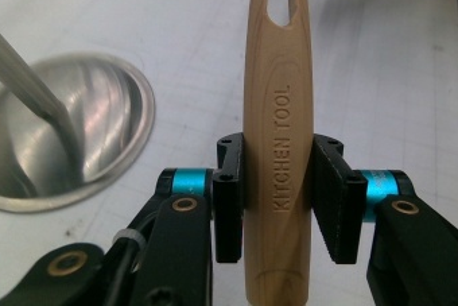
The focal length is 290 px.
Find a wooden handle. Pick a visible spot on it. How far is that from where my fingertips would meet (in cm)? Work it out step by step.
Where the fingertips would meet: pixel (274, 163), depth ≈ 11.4 cm
Wooden handle: pixel (278, 96), depth ≈ 8.7 cm
Forward = object depth - fingertip depth = 8.7 - 11.4 = -2.7 cm
Right of the fingertips ≈ -0.1 cm
Down from the fingertips ≈ -2.2 cm
Total distance = sqrt(forward^2 + right^2 + down^2) = sqrt((-2.7)^2 + (-0.1)^2 + (-2.2)^2) = 3.5 cm
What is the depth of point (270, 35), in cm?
9.0
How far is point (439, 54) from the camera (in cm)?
27.7
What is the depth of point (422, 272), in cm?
4.9
